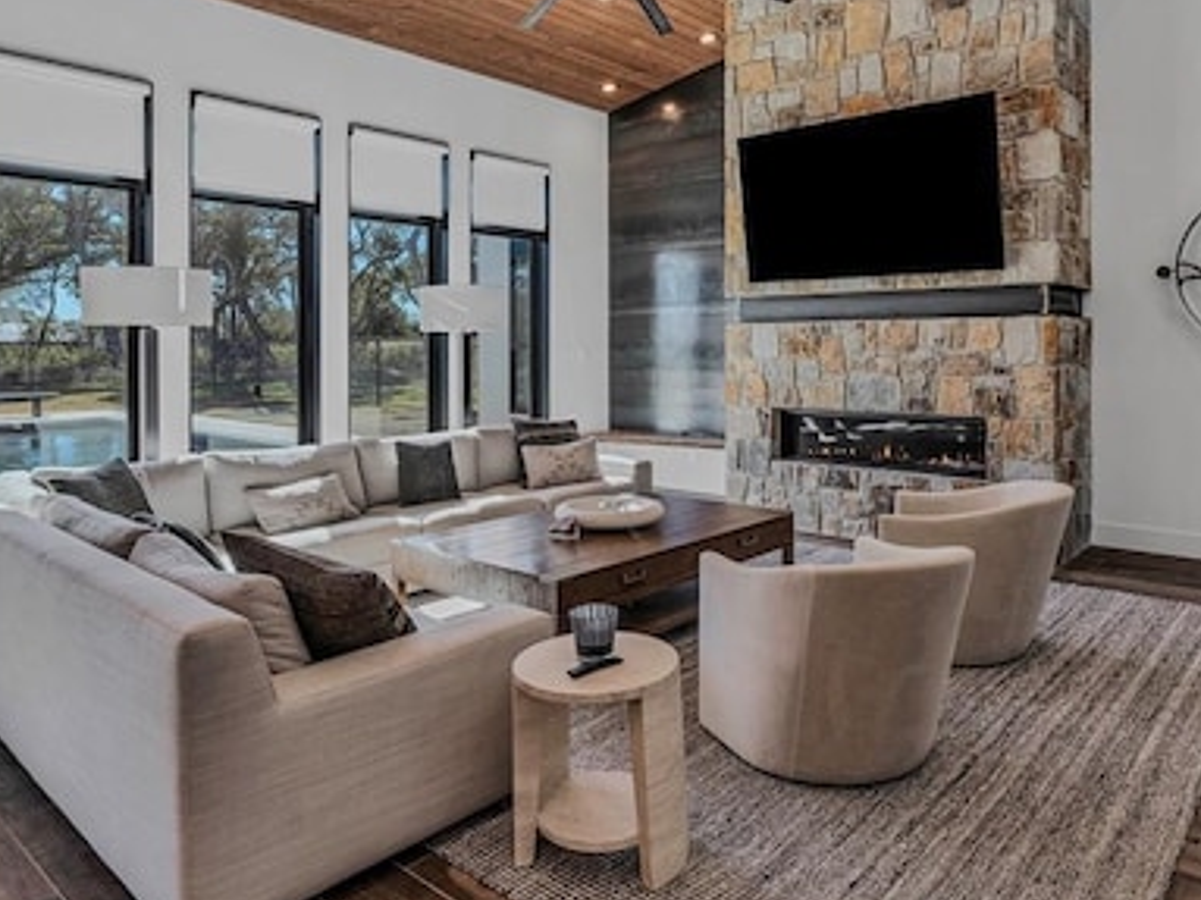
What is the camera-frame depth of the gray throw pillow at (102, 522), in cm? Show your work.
Edge pixels: (41, 504), (137, 543)
Actual size across the line of sight ~ 31.0 cm
Apparent size = sqrt((137 - 41)**2 + (543 - 504)**2) = 104 px
Focal length ~ 920 px
Depth = focal length * actual size / apparent size = 920 * 31.0 / 104 = 274.2 cm
